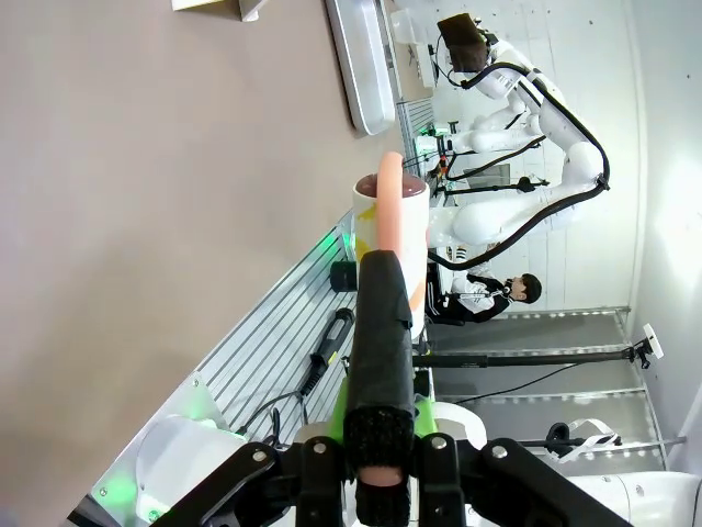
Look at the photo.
line length the table at (x=142, y=221) to the white paper cup at (x=407, y=225): 9.1 inches.
the table at (x=142, y=221) depth estimate: 11.8 inches.
spatial distance the surface at (x=573, y=333) to the surface at (x=524, y=316): 24.0 inches.
dist the surface at (x=459, y=42) to the surface at (x=558, y=22): 120.2 inches.
sensor-to-white paper cup at (x=407, y=225) distance: 7.4 inches.
the surface at (x=400, y=225) vs the surface at (x=394, y=335) closest: The surface at (x=394, y=335).
deeper of the surface at (x=558, y=22) and the surface at (x=459, y=42): The surface at (x=558, y=22).
distance from the surface at (x=394, y=335) to the surface at (x=331, y=306): 34.0 inches.
